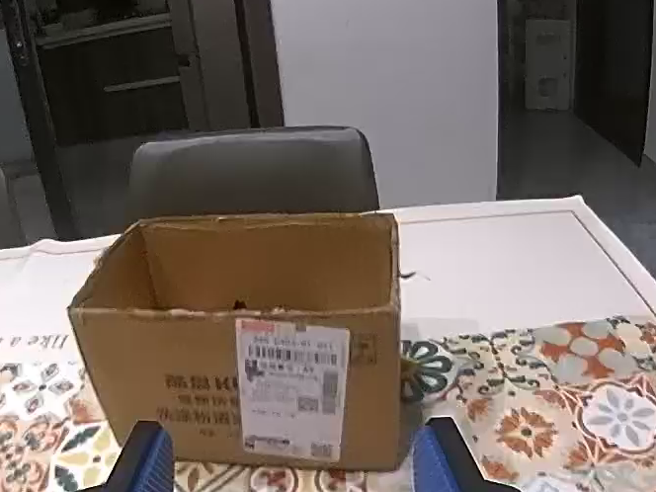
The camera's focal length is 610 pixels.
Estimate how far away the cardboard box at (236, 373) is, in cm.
50.8
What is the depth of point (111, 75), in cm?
339.1
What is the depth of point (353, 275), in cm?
52.1
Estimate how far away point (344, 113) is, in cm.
158.6
